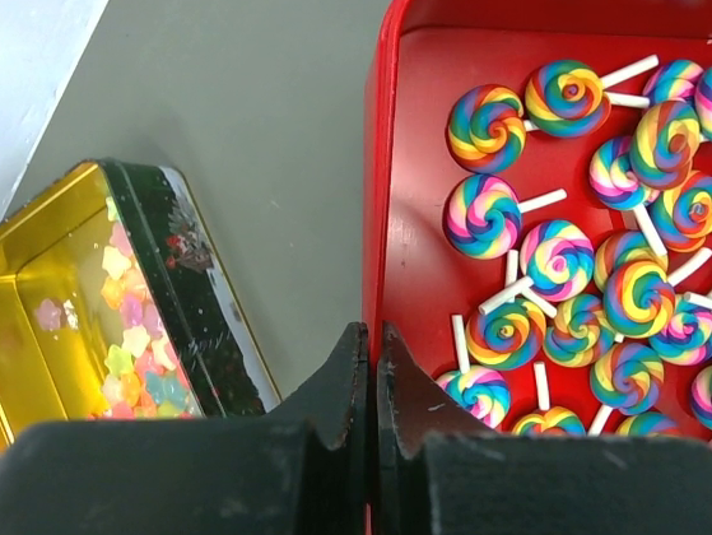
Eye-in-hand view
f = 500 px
Find the distance between the spot at pixel [102, 291] and the camera. I need it in mm.
Answer:
319mm
Find the distance between the spot at pixel [73, 342] and the camera. I need it in mm.
Answer:
338mm
Find the distance between the spot at pixel [477, 261] and the camera. I need it in mm.
Answer:
194mm
Find the distance between the spot at pixel [359, 287] and the camera. I need it in mm.
Answer:
258mm
Find the distance between the spot at pixel [12, 52] and the camera. I need it in mm.
Answer:
293mm
Find the distance between the spot at pixel [285, 145] and the camera. I need it in mm.
Answer:
267mm
